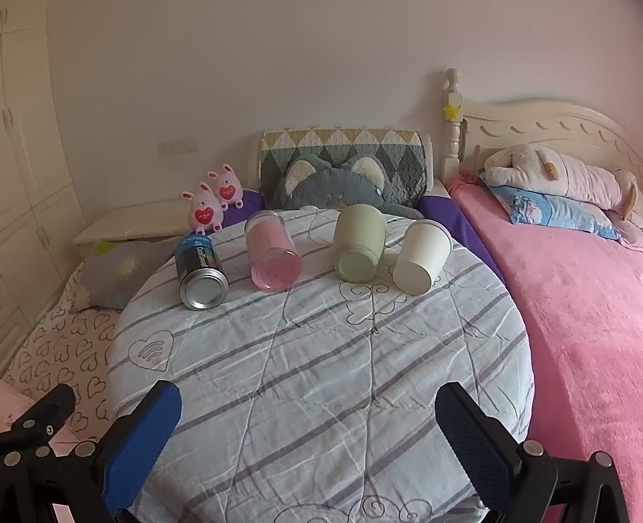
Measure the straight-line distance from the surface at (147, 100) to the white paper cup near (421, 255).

1.640 m

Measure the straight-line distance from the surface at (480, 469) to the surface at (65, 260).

2.336 m

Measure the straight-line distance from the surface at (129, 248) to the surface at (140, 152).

0.673 m

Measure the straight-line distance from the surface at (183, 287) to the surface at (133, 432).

0.313 m

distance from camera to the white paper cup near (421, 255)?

0.378 m

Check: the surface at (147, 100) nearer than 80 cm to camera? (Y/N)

N

